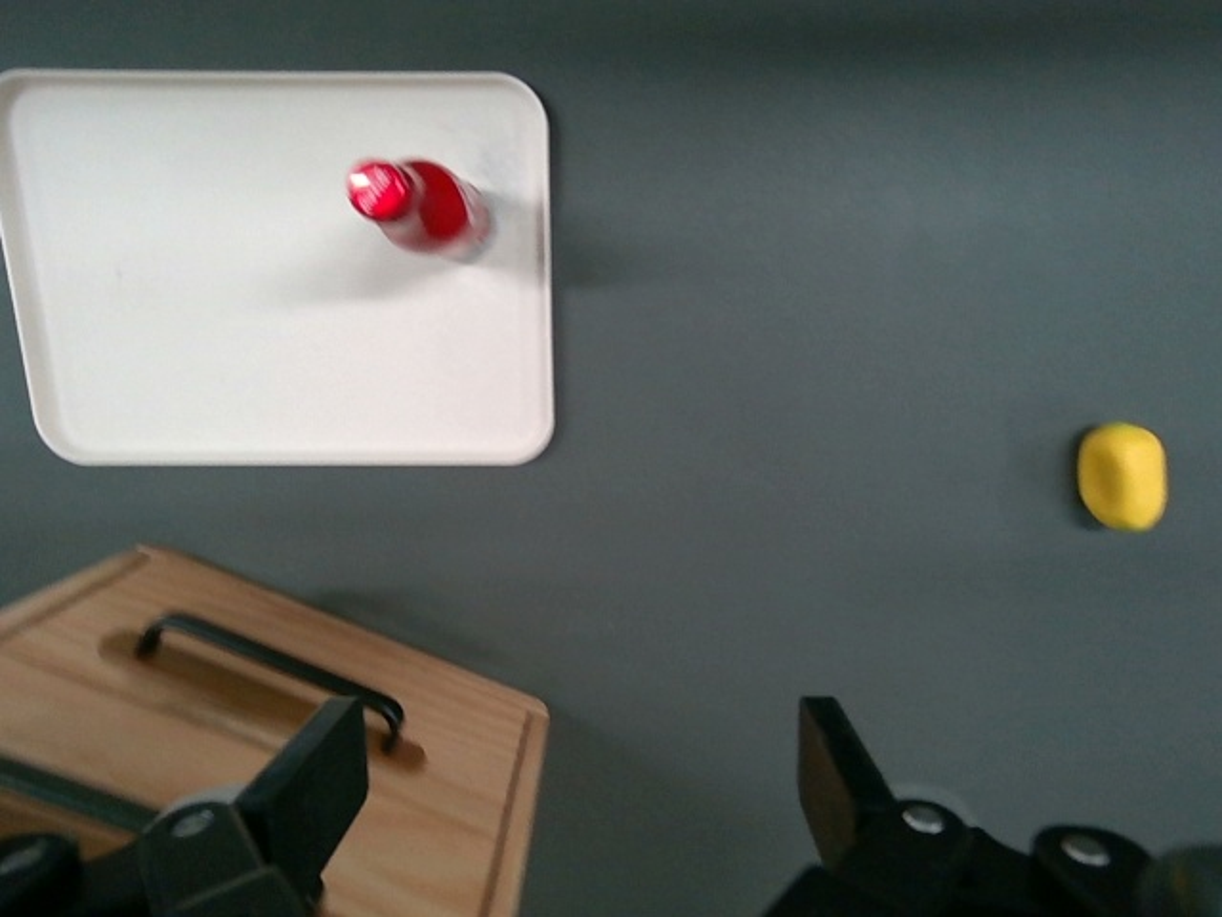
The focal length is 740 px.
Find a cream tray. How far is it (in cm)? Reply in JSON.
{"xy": [230, 344], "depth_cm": 53.1}
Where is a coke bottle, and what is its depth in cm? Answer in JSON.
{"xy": [417, 205], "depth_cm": 35.3}
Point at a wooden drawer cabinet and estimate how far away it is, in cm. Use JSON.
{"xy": [251, 746], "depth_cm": 41.6}
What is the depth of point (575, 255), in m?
0.522
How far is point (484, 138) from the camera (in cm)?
50.2
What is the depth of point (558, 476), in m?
0.558
